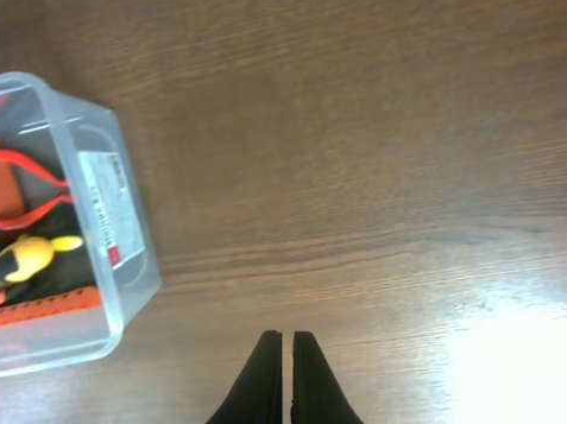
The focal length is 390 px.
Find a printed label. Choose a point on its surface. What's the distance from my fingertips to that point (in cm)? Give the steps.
Where the fingertips would meet: at (285, 350), depth ≈ 9.5 cm
Printed label: at (104, 173), depth ≈ 27.4 cm
Ahead = object depth - fingertip depth = 27.4 - 9.5 = 17.9 cm
Right of the fingertips ≈ -13.0 cm
Down from the fingertips ≈ -6.0 cm
Total distance = √(ahead² + right² + down²) = √(17.9² + (-13.0)² + (-6.0)²) = 22.9 cm
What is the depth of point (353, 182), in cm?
31.9
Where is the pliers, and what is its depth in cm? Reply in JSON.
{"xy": [0, 154], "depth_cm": 32.7}
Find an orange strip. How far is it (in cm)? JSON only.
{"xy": [80, 299], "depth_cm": 33.3}
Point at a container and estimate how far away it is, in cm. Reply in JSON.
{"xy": [61, 128], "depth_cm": 23.6}
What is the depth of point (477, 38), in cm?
29.6
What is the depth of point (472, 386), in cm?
33.6
